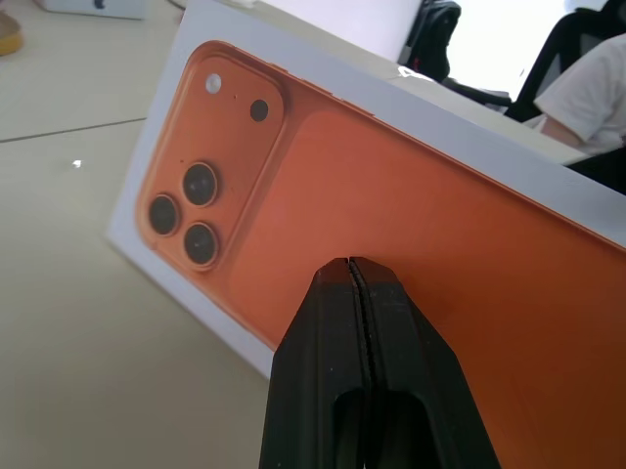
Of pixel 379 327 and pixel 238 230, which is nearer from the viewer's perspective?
pixel 379 327

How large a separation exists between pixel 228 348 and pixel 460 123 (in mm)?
99

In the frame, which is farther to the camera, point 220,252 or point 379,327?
point 220,252

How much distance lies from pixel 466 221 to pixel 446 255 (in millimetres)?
10

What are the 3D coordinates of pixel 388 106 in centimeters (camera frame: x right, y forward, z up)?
(2.1, 10.5, 3.6)

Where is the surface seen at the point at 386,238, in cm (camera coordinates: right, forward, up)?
(2.0, 10.5, -0.1)

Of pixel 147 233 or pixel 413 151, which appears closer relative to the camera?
pixel 413 151

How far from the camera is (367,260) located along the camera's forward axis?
0.314 feet

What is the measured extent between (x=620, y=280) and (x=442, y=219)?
42 mm

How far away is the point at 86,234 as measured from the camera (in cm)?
15.8

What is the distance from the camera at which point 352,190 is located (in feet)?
0.358

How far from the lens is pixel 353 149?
0.109 m

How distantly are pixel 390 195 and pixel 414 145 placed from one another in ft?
0.048

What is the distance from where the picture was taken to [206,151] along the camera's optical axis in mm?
131

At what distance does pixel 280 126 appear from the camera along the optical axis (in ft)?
0.391

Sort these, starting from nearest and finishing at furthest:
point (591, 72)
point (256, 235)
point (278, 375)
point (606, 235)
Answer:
point (278, 375) < point (606, 235) < point (256, 235) < point (591, 72)

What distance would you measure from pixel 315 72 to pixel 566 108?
960 mm

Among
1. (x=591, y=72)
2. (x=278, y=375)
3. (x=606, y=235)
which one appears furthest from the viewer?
(x=591, y=72)

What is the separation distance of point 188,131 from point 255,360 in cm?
8.1

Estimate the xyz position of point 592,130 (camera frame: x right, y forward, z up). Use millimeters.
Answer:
(613, 835, 233)

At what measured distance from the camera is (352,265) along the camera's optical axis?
92mm

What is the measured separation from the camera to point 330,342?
0.209 ft

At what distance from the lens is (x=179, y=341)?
128mm
